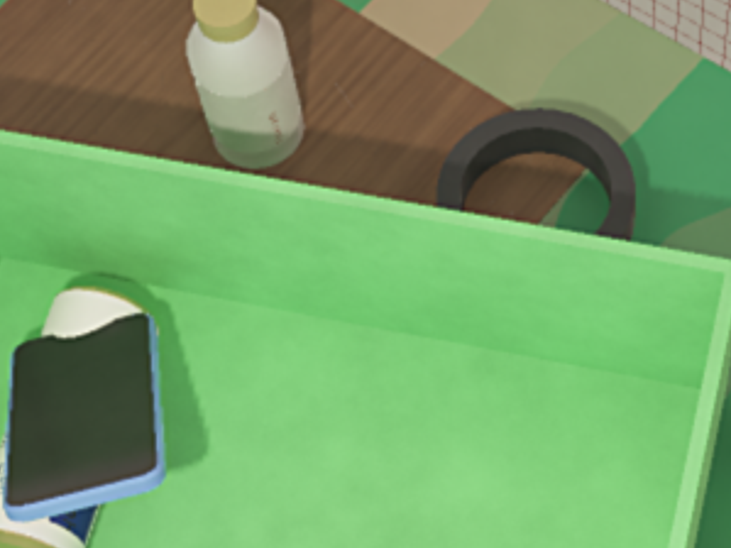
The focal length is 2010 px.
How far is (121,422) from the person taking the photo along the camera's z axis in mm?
877

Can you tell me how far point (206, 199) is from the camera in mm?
927

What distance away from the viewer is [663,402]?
962 millimetres

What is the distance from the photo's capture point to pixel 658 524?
932 mm

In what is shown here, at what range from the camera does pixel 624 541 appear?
0.930 meters

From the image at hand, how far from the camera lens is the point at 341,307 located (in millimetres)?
988
